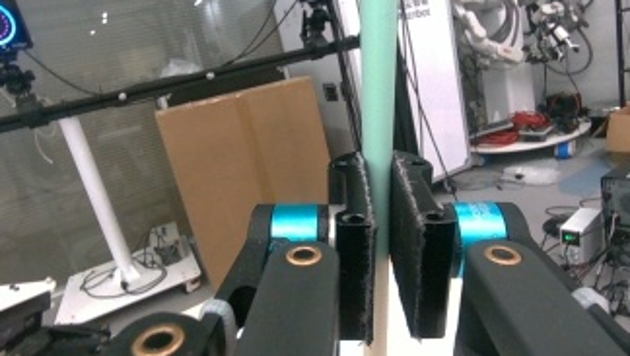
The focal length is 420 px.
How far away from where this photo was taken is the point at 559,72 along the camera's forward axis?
3192 mm

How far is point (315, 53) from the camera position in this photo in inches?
55.33

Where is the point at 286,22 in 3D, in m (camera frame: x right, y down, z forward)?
(-0.166, -0.932, 2.521)

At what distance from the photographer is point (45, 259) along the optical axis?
2.552m

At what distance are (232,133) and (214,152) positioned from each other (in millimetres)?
123

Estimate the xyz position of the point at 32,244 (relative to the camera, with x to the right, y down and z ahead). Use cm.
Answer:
(-164.0, 38.3, 251.2)

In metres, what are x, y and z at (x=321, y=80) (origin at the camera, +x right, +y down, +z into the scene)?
(0.041, -0.555, 2.404)

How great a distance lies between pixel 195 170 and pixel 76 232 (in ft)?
3.662

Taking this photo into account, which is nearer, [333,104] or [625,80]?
[333,104]

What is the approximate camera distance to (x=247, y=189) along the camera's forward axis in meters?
2.101

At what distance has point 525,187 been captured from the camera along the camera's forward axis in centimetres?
242.2

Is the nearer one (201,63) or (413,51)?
(413,51)

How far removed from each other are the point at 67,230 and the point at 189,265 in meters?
0.907

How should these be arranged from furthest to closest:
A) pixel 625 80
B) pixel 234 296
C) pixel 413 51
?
pixel 625 80
pixel 413 51
pixel 234 296

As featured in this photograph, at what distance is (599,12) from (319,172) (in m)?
2.402

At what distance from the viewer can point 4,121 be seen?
1083 mm

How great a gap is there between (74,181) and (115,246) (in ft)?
2.087

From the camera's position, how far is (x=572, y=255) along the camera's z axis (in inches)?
63.96

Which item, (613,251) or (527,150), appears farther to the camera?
(527,150)

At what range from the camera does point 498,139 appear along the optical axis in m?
2.906

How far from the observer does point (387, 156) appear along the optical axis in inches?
3.98

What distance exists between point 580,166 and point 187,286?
2.374m

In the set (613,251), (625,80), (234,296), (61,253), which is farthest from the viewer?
(625,80)
